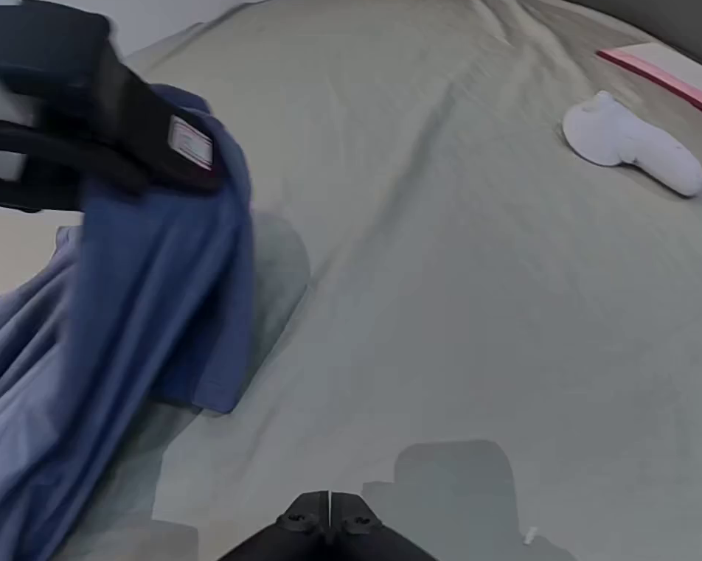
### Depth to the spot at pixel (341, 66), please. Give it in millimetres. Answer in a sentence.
From the viewpoint of this photo, the spot at pixel (341, 66) is 522 mm away.

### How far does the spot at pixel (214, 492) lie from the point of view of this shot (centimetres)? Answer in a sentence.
In camera coordinates, the spot at pixel (214, 492) has a depth of 18.7 cm.

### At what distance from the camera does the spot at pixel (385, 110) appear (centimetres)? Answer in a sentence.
From the viewpoint of this photo, the spot at pixel (385, 110) is 41.1 cm away.

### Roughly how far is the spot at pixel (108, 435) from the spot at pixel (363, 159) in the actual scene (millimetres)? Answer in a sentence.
The actual distance between the spot at pixel (108, 435) and the spot at pixel (363, 159) is close to 286 mm.

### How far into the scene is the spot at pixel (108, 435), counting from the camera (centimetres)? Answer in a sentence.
In camera coordinates, the spot at pixel (108, 435) has a depth of 17.9 cm.

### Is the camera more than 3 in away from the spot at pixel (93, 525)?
Yes.

